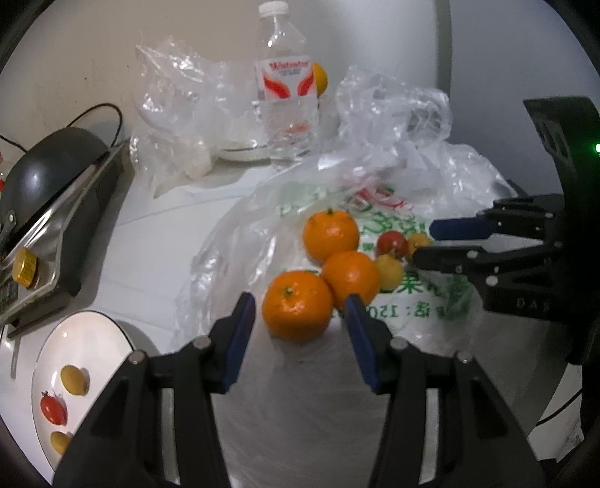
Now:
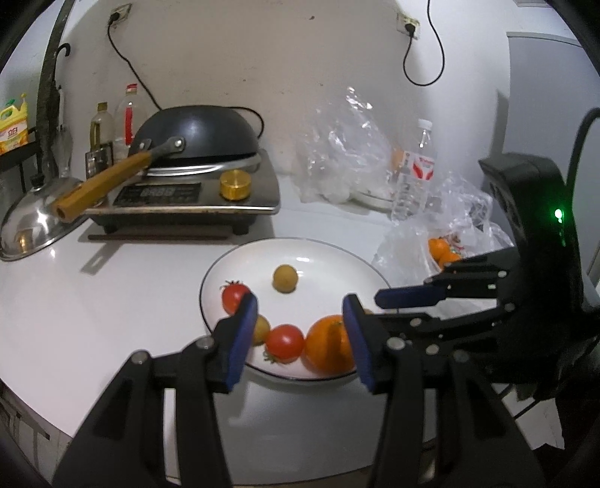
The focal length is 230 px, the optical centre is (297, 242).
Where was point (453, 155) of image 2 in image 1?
[388, 53]
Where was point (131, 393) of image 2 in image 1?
on the gripper
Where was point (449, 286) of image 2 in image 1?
moved
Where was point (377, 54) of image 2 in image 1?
out of view
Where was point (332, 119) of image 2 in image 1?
[146, 75]
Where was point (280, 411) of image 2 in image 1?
out of view
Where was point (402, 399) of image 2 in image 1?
on the gripper
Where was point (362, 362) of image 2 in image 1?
on the gripper
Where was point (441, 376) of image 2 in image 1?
on the gripper
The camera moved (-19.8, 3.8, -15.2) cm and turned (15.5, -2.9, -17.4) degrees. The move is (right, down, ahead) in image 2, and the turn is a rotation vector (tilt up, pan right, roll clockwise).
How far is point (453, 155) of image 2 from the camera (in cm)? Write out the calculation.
Match in image 1: (388, 53)
Lens distortion: too large to triangulate
Depth by eye ≈ 72.5 cm
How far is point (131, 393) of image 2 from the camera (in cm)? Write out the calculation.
Match in image 1: it moves with the camera, so can't triangulate
Depth by eye ≈ 4.8 cm
